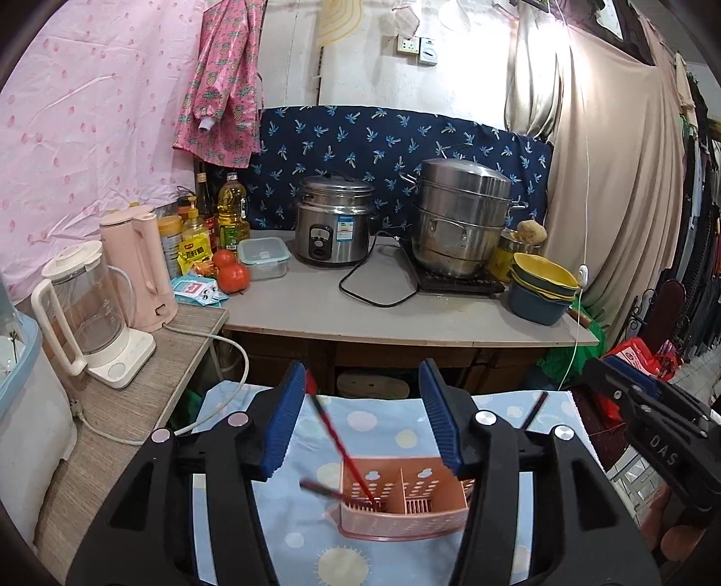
### Does the dotted cloth located at (382, 428) fall at a range of less than 200mm from the camera? Write 1 for yes and 0 for no.
0

### Tell me how much more distant the point at (202, 371) is than the point at (367, 409). No need to be exact. Tell me briefly.
About 132mm further away.

### Need to know the nearer one: the point at (304, 310) or the point at (293, 235). Answer in a sentence.
That's the point at (304, 310).

### Which is more close to camera, the point at (410, 207) or the point at (315, 208)? Answer in a sentence.
Pretty sure it's the point at (315, 208).

### Guess how far the point at (528, 329) is from the lens. No need to be exact. Tell me briefly.
Somewhere near 657mm.

### Taking depth into account, what's the distance between the dotted cloth located at (382, 428) and the point at (304, 310)? No need to be exact. Tell me briefly.
About 335mm.

### What's the spatial distance between the point at (367, 409) and the point at (315, 208)? No need to be exact. Tell me briefly.
554mm

